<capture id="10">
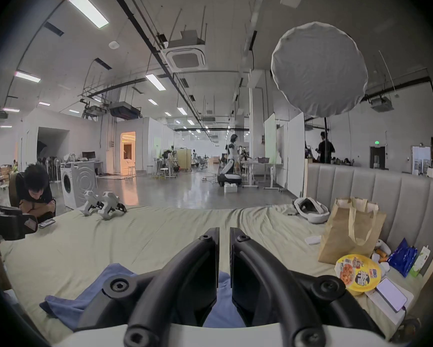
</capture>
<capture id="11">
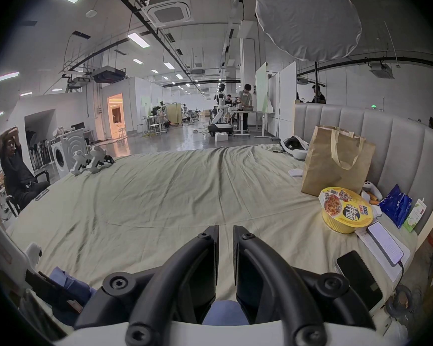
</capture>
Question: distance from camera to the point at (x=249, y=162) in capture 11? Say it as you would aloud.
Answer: Seventy-three centimetres

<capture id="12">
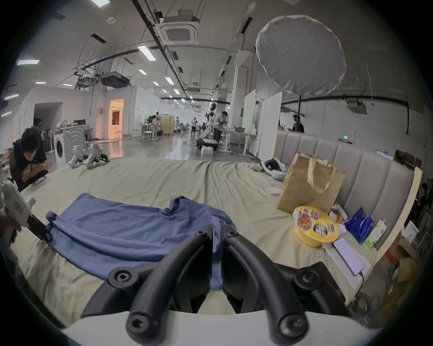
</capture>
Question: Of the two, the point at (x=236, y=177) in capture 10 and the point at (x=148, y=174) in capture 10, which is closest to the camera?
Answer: The point at (x=236, y=177) in capture 10

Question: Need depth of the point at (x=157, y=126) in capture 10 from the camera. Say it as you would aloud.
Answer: Seven hundred seven centimetres

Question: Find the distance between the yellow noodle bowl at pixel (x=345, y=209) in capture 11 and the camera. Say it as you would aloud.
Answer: Twenty-seven centimetres

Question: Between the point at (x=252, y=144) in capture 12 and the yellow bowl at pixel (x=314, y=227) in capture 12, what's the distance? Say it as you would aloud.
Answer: Three hundred ninety-eight centimetres

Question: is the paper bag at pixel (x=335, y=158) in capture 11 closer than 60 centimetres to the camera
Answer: Yep

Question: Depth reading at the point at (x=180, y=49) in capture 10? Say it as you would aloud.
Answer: Two hundred twenty-six centimetres

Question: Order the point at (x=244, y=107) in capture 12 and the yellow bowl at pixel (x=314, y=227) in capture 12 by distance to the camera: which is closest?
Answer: The yellow bowl at pixel (x=314, y=227) in capture 12

